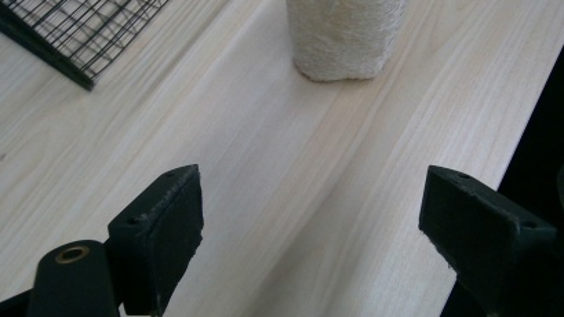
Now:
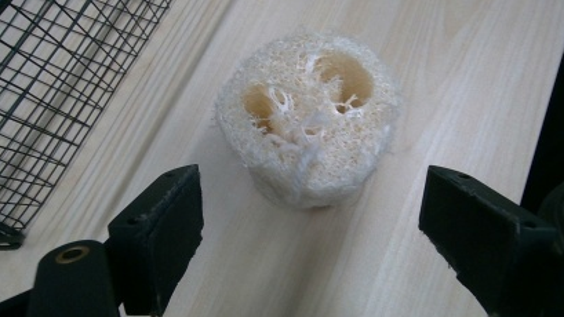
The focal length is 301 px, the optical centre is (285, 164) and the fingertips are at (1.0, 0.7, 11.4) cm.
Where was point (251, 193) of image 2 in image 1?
[288, 70]
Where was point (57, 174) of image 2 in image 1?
[128, 40]
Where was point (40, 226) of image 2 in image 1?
[107, 79]
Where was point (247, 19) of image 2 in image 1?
out of view
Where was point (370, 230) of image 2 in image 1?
[394, 108]
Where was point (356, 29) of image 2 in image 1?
out of view
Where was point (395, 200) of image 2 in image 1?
[420, 84]
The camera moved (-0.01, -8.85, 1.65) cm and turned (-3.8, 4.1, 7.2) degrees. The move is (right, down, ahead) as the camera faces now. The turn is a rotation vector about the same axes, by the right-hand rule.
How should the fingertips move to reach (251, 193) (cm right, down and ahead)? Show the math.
Match in image 1: (288, 70)
Lens distortion: small
Without the rotation = (288, 70) rotated by (3.8, -4.1, -7.2) degrees = (253, 49)
Disparity in y = 49 - 193 = -144 px
Pixels from centre = 49 - 164 = -115 px
Depth = (focal length * move down - pixels from centre * move ahead) / disparity = (301 * (-8.85) - (-115) * 1.65) / (-144) = (-2663.85 - (-189.75)) / (-144) = -2474.1 / (-144) = 17.2 cm
Right of the camera = (x - centre x) * depth / focal length = (251 - 285) * 17.2 / 301 = -1.9 cm
Down from the camera = (y - centre y) * depth / focal length = (193 - 164) * 17.2 / 301 = 1.7 cm
Offset = (right, down, depth) - fingertips = (-1.9, 1.7, 17.2) - (1.0, 0.7, 11.4) = (-2.9, 1.0, 5.8) cm
Between the fingers? no
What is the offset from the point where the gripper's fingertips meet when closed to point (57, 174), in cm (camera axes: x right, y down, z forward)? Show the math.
Match in image 1: (128, 40)
Lens distortion: small
Without the rotation = (128, 40) rotated by (3.8, -4.1, -7.2) degrees = (77, 34)
Disparity in y = 34 - 174 = -140 px
Pixels from centre = 34 - 164 = -130 px
Depth = (focal length * move down - pixels from centre * move ahead) / disparity = (301 * (-8.85) - (-130) * 1.65) / (-140) = (-2663.85 - (-214.5)) / (-140) = -2449.35 / (-140) = 17.5 cm
Right of the camera ≈ -13.5 cm
Down from the camera ≈ 0.6 cm
Offset = (right, down, depth) - fingertips = (-13.5, 0.6, 17.5) - (1.0, 0.7, 11.4) = (-14.5, -0.1, 6.1) cm
Between the fingers? no
